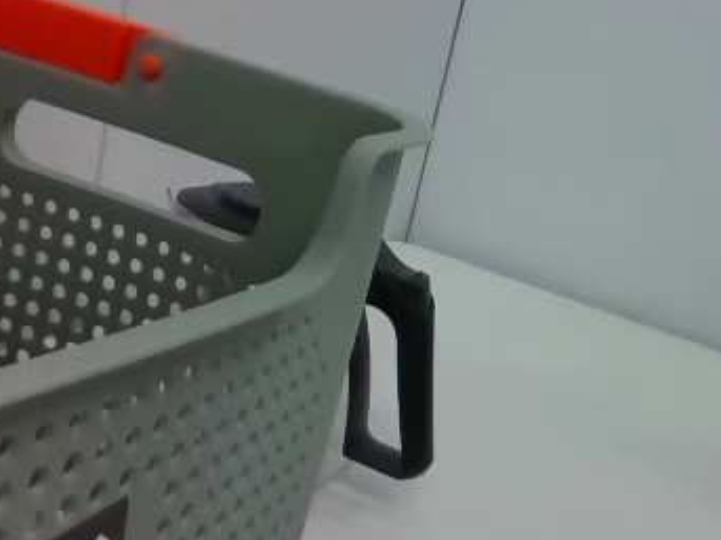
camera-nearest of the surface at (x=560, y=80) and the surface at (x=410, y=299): surface at (x=410, y=299)
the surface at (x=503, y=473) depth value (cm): 62.8
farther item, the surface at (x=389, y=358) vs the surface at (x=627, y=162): surface at (x=627, y=162)
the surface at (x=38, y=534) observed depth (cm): 27.2
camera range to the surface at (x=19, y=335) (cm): 49.9
